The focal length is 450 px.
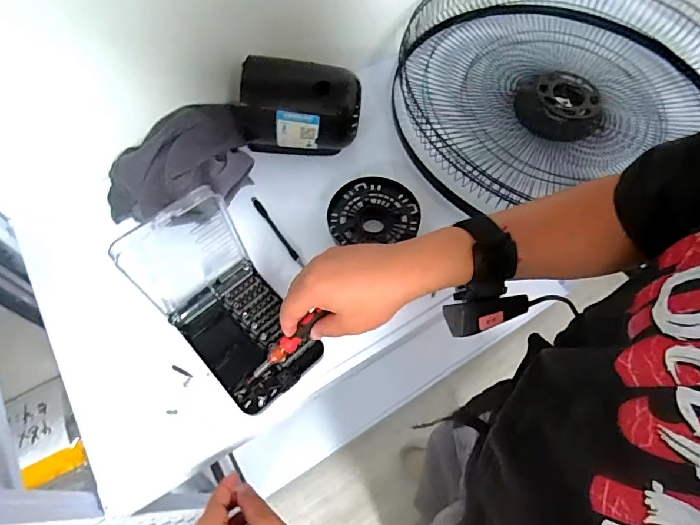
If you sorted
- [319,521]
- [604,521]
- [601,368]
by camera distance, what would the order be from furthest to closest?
1. [319,521]
2. [601,368]
3. [604,521]

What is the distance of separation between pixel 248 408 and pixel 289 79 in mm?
388

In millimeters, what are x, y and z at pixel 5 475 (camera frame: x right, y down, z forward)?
(-270, 167, 349)

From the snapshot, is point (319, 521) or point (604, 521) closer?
point (604, 521)

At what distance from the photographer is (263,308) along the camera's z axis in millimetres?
511

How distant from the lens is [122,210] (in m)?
0.58

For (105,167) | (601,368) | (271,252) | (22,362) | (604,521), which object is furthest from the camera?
(22,362)

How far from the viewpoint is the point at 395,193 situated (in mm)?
574

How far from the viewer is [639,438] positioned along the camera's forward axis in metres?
0.25

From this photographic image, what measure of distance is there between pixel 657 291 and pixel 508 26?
0.60m

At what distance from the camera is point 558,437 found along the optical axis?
0.32 metres

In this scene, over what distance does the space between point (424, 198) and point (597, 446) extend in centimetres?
40.8

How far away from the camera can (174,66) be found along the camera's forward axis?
0.62m

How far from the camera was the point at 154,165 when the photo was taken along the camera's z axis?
1.824ft

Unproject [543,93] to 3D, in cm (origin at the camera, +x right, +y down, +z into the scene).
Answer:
(28.0, -24.5, 64.6)

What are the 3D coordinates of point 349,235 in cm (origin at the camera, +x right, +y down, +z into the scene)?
(-0.1, -3.4, 54.9)

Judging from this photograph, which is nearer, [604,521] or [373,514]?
[604,521]

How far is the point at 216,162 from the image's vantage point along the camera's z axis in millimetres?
566

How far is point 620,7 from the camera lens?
732 millimetres

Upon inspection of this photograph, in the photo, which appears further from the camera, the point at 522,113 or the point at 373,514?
the point at 373,514

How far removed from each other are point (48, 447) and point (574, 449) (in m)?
0.96

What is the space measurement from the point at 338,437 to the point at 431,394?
28.7 cm

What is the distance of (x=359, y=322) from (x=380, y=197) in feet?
0.82
